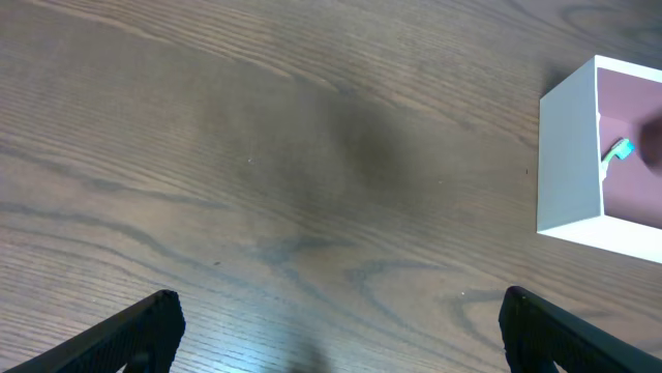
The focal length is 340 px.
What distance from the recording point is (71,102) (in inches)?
14.94

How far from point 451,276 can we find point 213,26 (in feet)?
1.389

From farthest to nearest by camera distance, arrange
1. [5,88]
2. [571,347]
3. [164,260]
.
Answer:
[5,88]
[164,260]
[571,347]

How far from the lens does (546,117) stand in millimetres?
430

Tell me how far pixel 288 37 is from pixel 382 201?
0.811 ft

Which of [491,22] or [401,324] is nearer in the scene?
[401,324]

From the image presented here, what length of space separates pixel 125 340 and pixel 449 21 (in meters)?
0.532

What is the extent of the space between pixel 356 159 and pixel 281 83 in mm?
134

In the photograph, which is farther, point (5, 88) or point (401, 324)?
point (5, 88)

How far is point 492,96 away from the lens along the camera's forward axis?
1.470 feet

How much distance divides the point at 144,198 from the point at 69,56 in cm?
20.5

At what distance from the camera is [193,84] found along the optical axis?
0.404 m

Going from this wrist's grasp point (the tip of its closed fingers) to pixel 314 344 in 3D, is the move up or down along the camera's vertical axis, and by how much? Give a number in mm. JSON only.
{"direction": "down", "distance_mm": 124}

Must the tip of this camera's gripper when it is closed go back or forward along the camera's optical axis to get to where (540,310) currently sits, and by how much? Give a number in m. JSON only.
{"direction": "back", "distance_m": 0.017}

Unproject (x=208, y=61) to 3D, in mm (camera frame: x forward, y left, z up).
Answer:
(416, 157, 156)

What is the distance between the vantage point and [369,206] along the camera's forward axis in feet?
1.260

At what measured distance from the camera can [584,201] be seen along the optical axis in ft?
1.107

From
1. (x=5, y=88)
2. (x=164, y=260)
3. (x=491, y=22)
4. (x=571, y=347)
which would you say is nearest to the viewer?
(x=571, y=347)

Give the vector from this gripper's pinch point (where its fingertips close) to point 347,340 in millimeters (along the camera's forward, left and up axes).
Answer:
(245, -13, -122)

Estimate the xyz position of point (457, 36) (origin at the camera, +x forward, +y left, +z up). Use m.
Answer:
(0.472, -0.174, 0.212)

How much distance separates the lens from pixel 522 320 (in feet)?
0.277

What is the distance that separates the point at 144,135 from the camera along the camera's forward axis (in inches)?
14.89

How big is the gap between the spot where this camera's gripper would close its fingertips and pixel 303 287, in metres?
0.267

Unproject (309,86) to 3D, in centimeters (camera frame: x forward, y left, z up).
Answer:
(42.1, 3.1, 12.6)

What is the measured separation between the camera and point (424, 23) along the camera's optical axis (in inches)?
18.61

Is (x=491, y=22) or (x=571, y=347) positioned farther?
(x=491, y=22)

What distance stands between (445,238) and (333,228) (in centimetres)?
12.9
